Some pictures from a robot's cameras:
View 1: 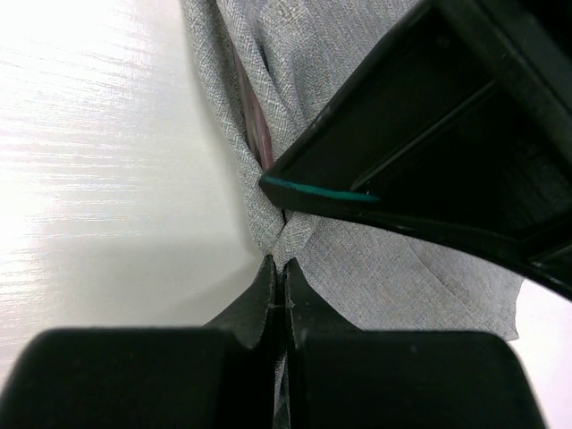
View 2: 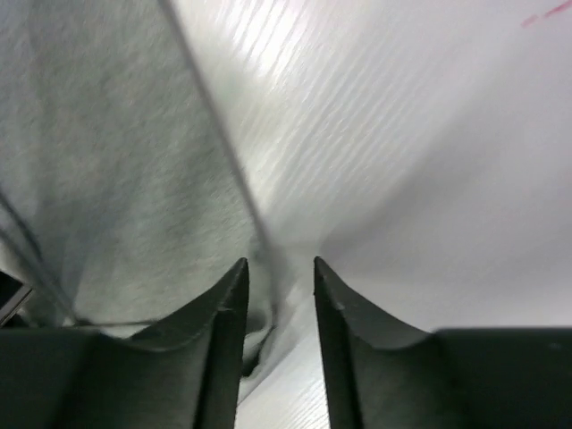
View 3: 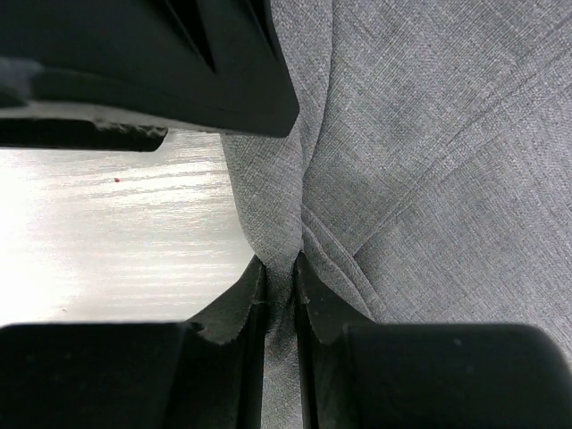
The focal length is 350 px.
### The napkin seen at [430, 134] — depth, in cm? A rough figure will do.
~14 centimetres.

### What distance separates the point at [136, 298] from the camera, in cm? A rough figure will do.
~16 centimetres.

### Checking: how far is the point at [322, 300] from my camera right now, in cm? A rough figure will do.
~10 centimetres.

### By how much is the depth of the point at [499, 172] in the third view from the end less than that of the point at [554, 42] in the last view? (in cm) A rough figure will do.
4 centimetres.

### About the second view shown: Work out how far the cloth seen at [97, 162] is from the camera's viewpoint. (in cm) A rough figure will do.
~17 centimetres.

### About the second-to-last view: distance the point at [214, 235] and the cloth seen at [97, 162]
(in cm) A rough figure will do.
~7 centimetres.

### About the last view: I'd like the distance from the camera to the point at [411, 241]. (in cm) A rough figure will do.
~15 centimetres.

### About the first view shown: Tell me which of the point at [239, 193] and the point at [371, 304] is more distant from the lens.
The point at [371, 304].

